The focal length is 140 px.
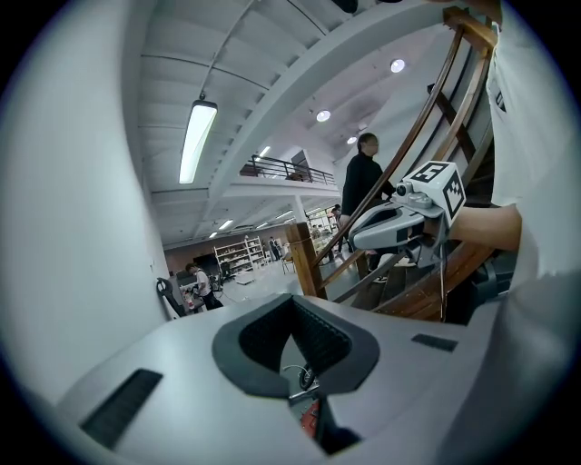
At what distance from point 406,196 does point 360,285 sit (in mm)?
880

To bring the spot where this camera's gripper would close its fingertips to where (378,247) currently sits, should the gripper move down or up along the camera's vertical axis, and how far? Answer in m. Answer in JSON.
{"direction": "up", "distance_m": 0.029}

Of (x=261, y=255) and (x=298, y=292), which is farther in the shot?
(x=261, y=255)

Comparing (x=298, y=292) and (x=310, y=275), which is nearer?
(x=310, y=275)

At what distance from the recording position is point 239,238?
6475 mm

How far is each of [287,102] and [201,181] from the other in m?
1.98

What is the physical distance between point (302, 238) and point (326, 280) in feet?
1.33

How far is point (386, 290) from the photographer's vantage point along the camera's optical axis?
106.2 cm

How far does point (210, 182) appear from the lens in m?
2.30

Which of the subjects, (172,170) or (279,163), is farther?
(279,163)

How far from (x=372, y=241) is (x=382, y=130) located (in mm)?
2278

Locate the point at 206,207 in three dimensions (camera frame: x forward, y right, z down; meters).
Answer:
(3.090, -2.091, -0.551)

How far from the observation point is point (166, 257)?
4.86 meters

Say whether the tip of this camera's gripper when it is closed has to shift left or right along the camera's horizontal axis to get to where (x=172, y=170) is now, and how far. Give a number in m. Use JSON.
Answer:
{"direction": "left", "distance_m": 1.702}

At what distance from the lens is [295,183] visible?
4228 millimetres

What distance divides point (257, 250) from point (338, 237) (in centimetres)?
578.9

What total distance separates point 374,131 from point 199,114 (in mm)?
2192

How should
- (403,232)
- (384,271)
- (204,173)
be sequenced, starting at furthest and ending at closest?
1. (204,173)
2. (384,271)
3. (403,232)

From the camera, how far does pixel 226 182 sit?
6.883 ft

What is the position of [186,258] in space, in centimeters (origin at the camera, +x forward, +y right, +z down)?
(525.5, -468.5, 131.2)

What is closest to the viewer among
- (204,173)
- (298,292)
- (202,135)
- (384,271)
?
(384,271)

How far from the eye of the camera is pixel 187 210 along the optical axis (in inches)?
120.23

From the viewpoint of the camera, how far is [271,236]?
6839 mm

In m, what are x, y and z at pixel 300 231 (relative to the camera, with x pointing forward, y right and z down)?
(1.144, 0.084, 0.014)

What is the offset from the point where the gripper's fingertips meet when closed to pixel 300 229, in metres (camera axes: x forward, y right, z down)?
(1.038, 0.076, -0.055)

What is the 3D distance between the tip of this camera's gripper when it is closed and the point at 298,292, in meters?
2.98

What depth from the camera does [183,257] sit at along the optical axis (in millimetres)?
5209
